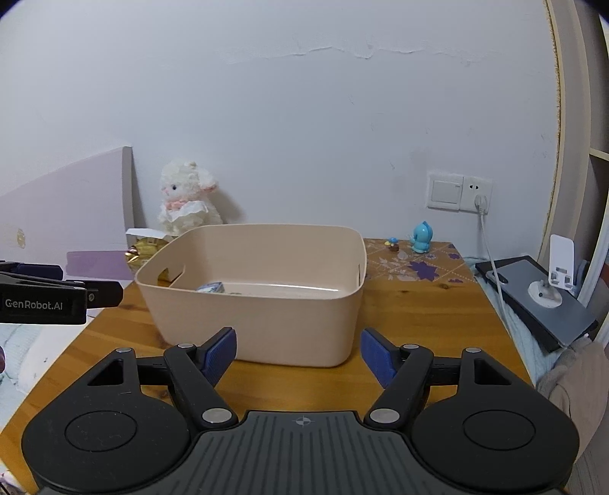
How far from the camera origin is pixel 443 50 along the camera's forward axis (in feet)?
1.47

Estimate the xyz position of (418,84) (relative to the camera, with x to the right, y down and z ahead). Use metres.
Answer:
(0.257, -0.408, 0.504)

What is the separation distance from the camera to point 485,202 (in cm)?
59.7

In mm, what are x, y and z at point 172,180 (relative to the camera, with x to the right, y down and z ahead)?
(-303, -200, 587)

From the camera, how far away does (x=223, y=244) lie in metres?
0.49

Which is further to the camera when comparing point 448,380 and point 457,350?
point 457,350

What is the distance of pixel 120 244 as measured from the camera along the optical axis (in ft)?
2.30

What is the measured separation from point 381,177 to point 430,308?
0.34 meters

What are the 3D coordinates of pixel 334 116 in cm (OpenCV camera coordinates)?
(7.0, -33.8, 57.4)

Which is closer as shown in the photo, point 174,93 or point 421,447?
point 421,447

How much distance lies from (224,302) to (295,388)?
0.443 ft

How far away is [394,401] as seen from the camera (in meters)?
0.06

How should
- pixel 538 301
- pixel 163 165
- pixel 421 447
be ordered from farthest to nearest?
pixel 163 165 → pixel 538 301 → pixel 421 447

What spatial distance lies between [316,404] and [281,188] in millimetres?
516

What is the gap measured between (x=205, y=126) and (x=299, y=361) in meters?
0.59

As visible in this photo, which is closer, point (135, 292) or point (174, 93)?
point (135, 292)

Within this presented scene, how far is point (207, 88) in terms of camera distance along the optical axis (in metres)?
0.57

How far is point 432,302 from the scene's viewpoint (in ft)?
1.49

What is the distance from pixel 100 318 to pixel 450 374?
57.9 centimetres

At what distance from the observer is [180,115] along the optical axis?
1.992 feet

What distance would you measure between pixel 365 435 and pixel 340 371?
1.014 feet

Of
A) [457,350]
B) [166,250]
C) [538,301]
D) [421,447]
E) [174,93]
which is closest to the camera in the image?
[421,447]

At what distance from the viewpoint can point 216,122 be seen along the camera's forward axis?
0.61 metres
